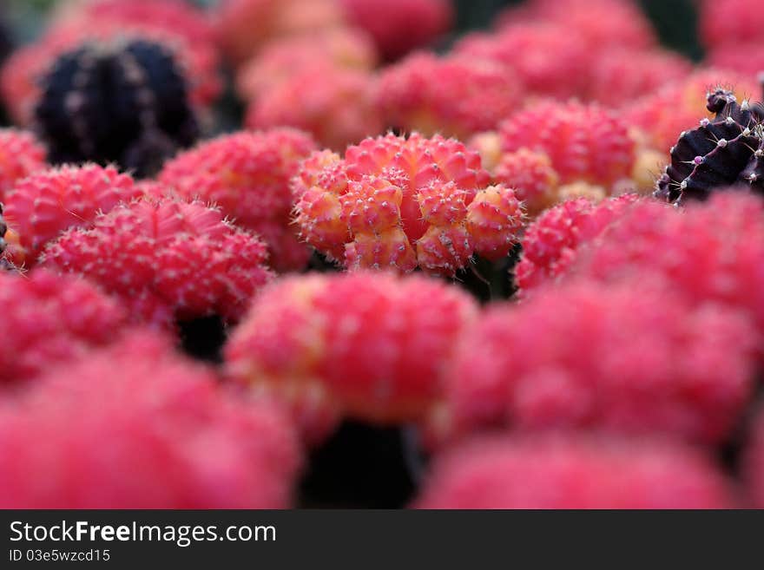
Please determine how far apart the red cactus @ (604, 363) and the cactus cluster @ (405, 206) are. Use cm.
9.9 centimeters

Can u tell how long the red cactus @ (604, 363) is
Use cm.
4.7 centimeters

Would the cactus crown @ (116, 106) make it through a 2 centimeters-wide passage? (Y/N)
N

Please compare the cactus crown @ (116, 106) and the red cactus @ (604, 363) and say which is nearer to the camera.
the red cactus

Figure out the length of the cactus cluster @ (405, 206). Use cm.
4.9 centimeters

